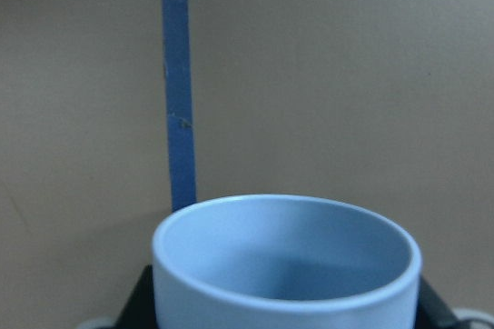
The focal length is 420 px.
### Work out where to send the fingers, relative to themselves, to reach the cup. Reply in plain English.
Estimate: 0.007 m to the left, 0.008 m up and 0.009 m back.

